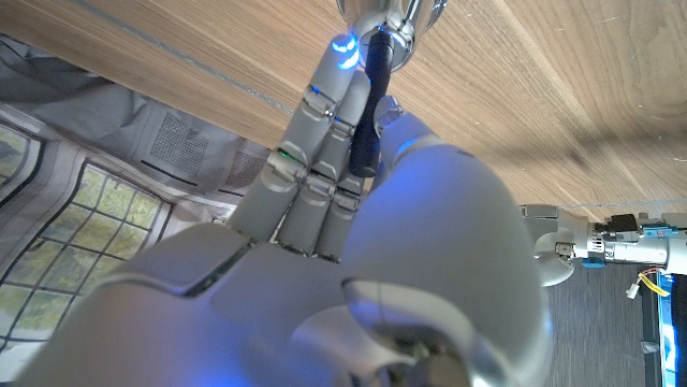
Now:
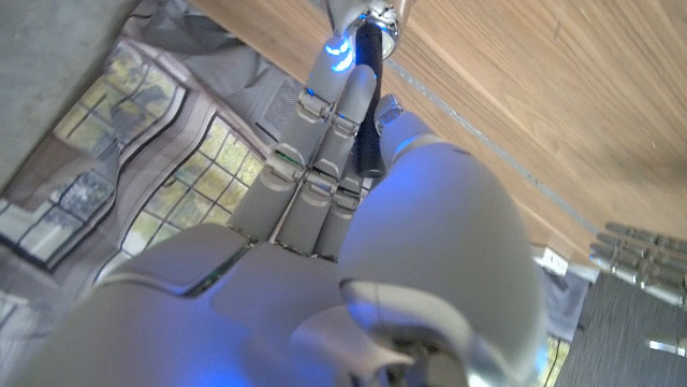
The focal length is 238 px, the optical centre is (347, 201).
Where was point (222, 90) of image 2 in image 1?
[91, 134]
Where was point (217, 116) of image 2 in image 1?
[88, 163]
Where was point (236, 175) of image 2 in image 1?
[125, 219]
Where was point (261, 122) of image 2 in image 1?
[147, 158]
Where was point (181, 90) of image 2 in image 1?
[36, 142]
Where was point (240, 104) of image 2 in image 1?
[118, 145]
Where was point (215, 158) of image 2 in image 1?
[95, 206]
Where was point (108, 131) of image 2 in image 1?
out of view
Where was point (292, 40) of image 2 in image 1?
[159, 77]
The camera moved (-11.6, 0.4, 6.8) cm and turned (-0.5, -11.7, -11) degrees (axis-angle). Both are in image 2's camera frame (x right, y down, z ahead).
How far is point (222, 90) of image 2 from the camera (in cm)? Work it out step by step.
In image 1: (91, 134)
Lens distortion: small, but non-square pixels can throw off triangulation
Depth by eye ≈ 54.5 cm
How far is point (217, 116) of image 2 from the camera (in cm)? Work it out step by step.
In image 1: (88, 163)
Lens distortion: small
Without the rotation = (88, 163) rotated by (0.5, 11.7, 11) degrees = (185, 131)
Disparity in x = 185 - 217 = -32 px
Pixels from centre = 185 - 347 = -162 px
Depth = (focal length × move right - pixels from centre × move ahead) / disparity = (238 × (-11.6) - (-162) × 6.8) / (-32) = (-2760.8 - (-1101.6)) / (-32) = -1659.2 / (-32) = 51.9 cm
